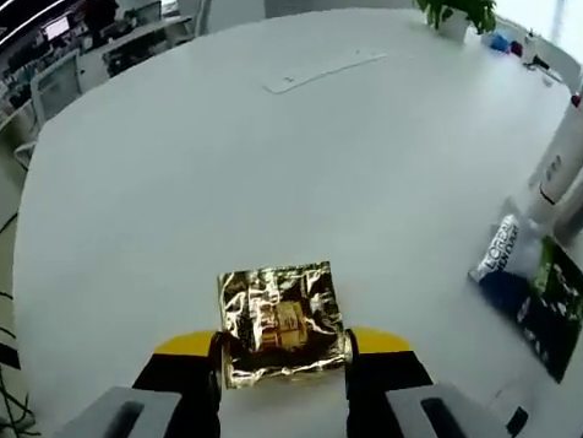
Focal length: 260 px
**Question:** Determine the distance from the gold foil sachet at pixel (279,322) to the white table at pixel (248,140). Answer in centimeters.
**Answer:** Close to 20.9 cm.

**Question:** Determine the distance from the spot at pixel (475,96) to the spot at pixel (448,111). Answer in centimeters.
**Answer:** Close to 13.0 cm.

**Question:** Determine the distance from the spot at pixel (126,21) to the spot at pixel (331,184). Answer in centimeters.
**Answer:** Close to 322.1 cm.

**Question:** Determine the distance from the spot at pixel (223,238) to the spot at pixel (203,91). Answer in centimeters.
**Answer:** Close to 29.9 cm.

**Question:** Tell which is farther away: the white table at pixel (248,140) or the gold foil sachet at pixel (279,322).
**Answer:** The white table.

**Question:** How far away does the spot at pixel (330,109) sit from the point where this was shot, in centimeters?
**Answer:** The spot at pixel (330,109) sits about 30.2 cm away.

